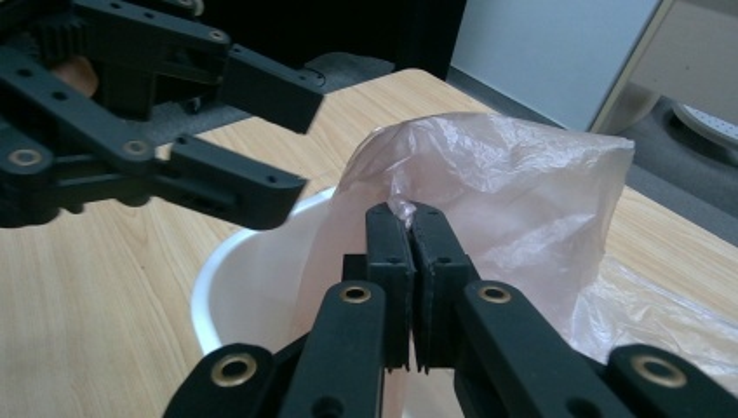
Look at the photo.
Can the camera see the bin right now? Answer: yes
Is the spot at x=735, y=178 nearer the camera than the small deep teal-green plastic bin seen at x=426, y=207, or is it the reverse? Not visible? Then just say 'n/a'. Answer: n/a
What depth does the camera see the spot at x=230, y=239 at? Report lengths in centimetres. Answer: 15.1cm
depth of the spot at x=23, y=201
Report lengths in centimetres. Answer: 9.9cm
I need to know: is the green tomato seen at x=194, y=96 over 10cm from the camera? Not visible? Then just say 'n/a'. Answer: n/a
